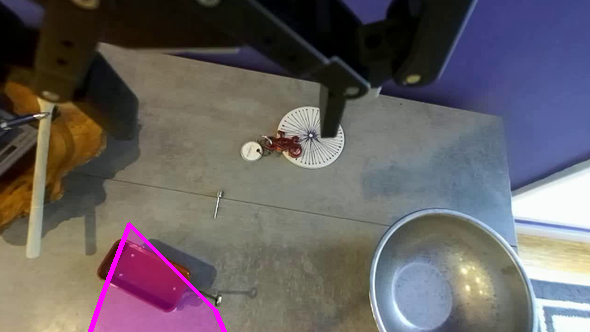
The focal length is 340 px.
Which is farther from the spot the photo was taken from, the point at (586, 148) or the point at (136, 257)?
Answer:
the point at (586, 148)
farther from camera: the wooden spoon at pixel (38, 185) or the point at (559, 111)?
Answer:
the point at (559, 111)
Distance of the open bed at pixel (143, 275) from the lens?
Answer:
40.7 cm
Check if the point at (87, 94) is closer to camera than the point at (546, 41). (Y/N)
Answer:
Y
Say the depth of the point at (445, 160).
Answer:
54.4 cm
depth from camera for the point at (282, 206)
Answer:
48.2 cm
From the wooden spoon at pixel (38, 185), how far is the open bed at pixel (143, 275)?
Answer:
15.4 cm
